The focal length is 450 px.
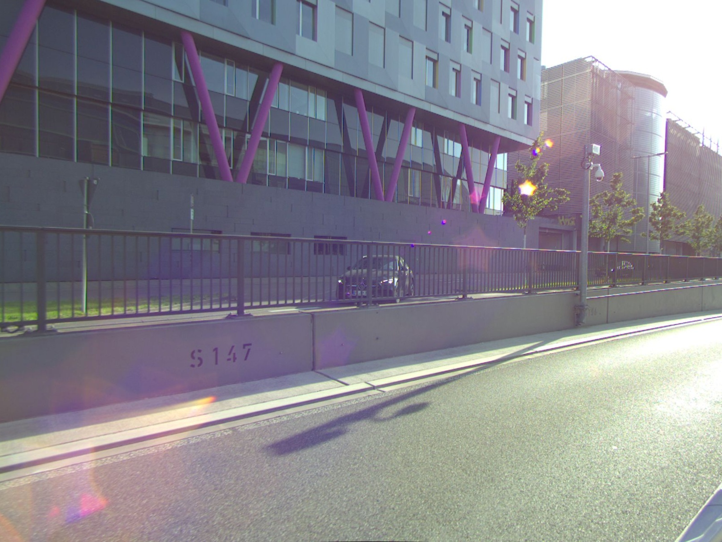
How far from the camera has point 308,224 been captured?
87.3ft

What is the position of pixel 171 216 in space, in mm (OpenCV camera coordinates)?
(-9061, -2522, 21766)

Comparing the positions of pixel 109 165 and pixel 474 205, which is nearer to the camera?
pixel 109 165

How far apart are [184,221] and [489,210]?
28755 mm

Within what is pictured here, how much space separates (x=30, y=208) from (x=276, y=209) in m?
11.0

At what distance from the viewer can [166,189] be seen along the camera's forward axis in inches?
846

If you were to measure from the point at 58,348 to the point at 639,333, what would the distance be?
37.5 feet

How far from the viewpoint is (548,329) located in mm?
10372

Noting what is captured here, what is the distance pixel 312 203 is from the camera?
87.6 ft

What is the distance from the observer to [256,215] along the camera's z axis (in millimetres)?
24497

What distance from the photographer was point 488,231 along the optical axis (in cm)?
3790

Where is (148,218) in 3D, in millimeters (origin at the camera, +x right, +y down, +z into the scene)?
(-9855, -2357, 21140)

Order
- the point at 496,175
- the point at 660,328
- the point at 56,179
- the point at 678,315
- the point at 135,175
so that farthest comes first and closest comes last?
the point at 496,175, the point at 135,175, the point at 56,179, the point at 678,315, the point at 660,328

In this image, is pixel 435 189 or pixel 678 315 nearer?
pixel 678 315

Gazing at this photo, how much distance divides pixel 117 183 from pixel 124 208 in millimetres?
1088

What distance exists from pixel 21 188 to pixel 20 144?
218 cm

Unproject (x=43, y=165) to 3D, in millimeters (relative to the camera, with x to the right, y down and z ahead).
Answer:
(-12898, -4137, 18581)

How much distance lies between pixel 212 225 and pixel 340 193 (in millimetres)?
9787

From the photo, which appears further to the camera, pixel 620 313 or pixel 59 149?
pixel 59 149

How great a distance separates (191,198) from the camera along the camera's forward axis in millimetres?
19294

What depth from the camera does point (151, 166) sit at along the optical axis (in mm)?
22328

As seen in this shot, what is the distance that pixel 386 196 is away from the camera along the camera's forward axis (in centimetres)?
3086

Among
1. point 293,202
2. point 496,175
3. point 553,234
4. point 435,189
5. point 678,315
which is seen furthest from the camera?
point 553,234
